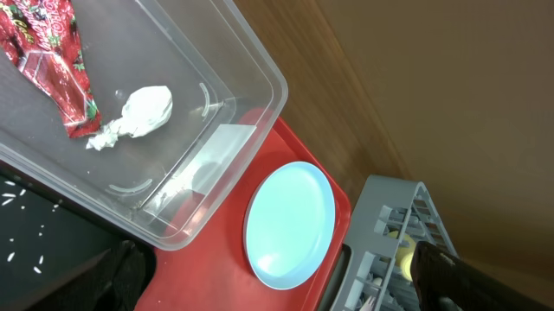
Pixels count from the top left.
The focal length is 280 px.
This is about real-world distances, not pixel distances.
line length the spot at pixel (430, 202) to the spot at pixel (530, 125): 20.7 cm
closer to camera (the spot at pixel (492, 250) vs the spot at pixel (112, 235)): the spot at pixel (112, 235)
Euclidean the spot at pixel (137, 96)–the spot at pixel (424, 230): 64.2 cm
